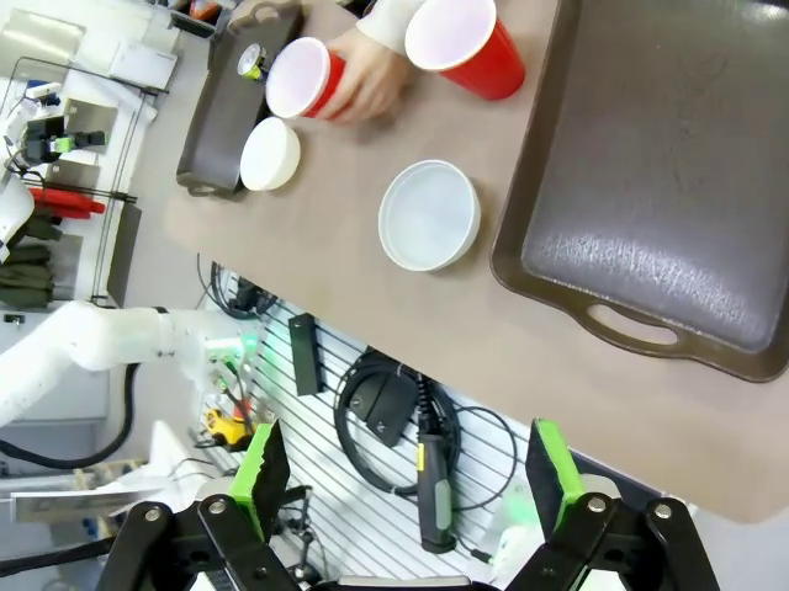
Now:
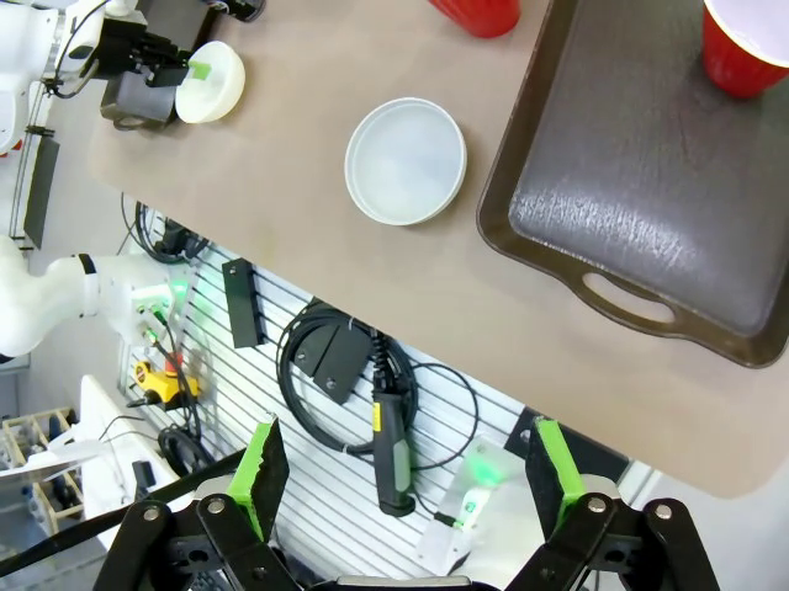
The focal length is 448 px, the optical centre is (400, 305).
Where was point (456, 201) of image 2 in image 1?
[476, 249]
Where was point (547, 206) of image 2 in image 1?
[554, 246]
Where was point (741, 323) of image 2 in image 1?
[747, 339]
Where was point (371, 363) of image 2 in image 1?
[417, 407]
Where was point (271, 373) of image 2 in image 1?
[330, 419]
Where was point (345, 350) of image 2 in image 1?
[395, 395]
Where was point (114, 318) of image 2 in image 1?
[188, 366]
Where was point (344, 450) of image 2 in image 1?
[393, 491]
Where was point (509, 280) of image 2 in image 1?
[524, 317]
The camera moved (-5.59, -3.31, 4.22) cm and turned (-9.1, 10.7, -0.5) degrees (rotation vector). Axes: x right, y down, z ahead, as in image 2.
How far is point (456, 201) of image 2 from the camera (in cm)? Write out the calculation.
Same point in image 1: (476, 249)
Lens distortion: small
With the camera's turn undone = (476, 249) rotated by (9.1, -10.7, 0.5) degrees = (393, 176)
Shift in x = 393 - 456 = -63 px
Pixels from centre = 393 - 400 = -7 px
Depth = (focal length * move right - pixels from centre * move ahead) / shift = (448 * (-5.59) - (-7) * 4.22) / (-63) = (-2504.32 - (-29.54)) / (-63) = -2474.78 / (-63) = 39.3 cm
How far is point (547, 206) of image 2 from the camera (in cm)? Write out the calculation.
Same point in image 1: (554, 246)
Lens distortion: too large to triangulate
Estimated depth ~ 36.1 cm
